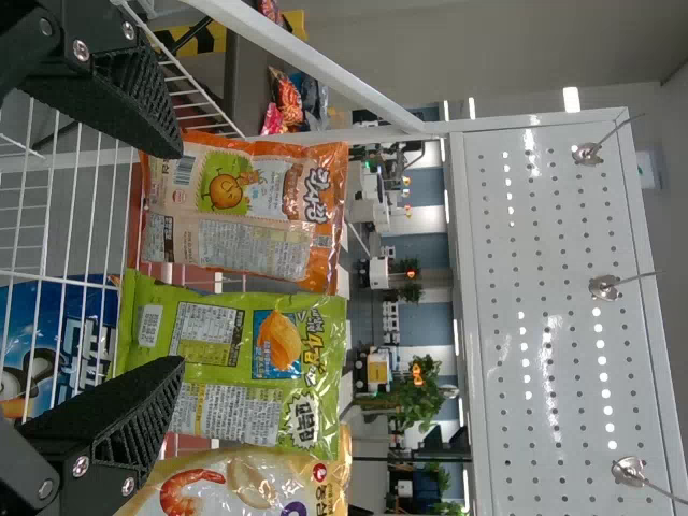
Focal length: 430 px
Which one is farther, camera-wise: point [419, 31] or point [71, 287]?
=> Point [419, 31] is more distant.
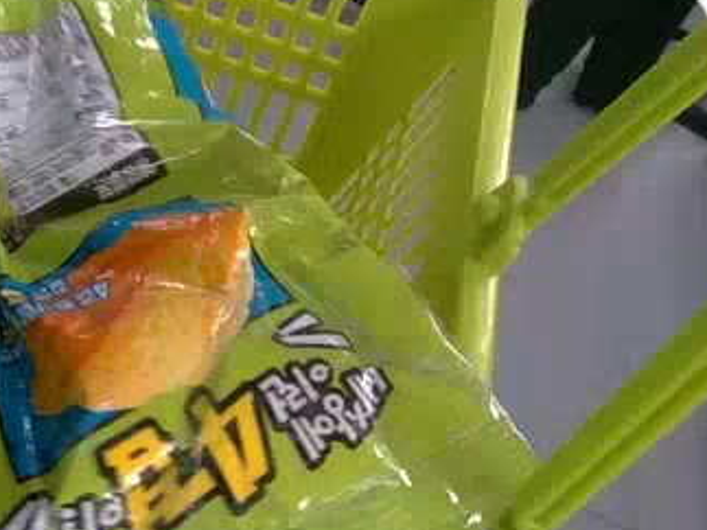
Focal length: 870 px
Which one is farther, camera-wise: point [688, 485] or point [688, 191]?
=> Point [688, 191] is more distant.
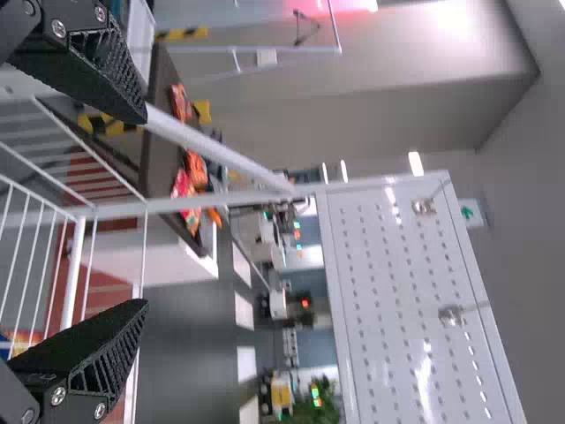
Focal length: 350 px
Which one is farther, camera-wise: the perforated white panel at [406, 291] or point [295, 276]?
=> Point [295, 276] is more distant.
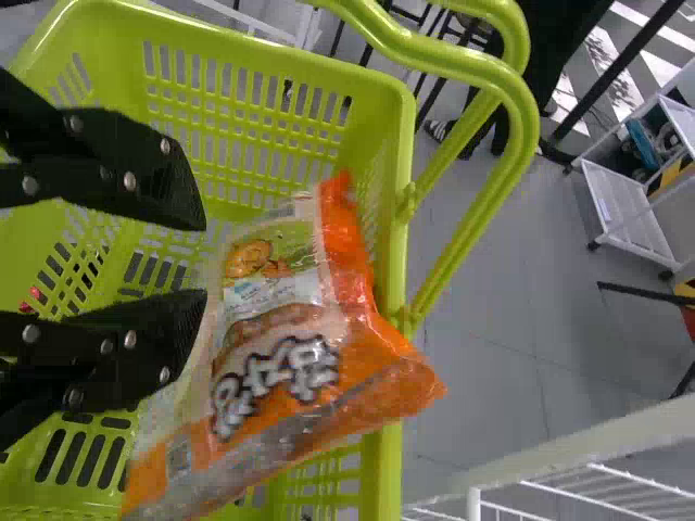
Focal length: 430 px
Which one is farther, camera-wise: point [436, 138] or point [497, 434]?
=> Point [436, 138] is more distant.
